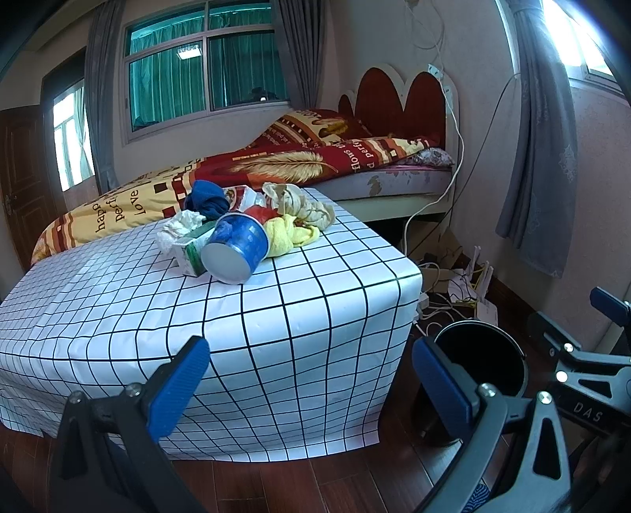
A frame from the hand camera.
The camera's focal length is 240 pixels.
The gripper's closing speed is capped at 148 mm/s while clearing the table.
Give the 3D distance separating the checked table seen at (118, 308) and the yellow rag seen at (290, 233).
~28.4cm.
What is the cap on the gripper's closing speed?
The gripper's closing speed is capped at 148 mm/s.
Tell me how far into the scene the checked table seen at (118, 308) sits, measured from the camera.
~27.1cm.
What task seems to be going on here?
Probably tidying up the table
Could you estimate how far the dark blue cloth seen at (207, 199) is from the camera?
~35.2cm.
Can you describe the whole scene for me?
This is a bedroom with a table under a black-and-white checked cloth, where a small pile of cloths and containers sits near the middle. Behind it is a bed with red and yellow patterned bedding, and there are windows with grey curtains. Black gripper jaws with blue pads reach in from the bottom and right, near a dark bin on the wooden floor.
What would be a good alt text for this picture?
Robot grippers with blue pads face a cluttered checked table in a bedroom.
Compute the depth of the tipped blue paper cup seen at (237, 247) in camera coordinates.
~26.2cm.
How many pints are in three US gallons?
There are 24 US pints in three US gallons.
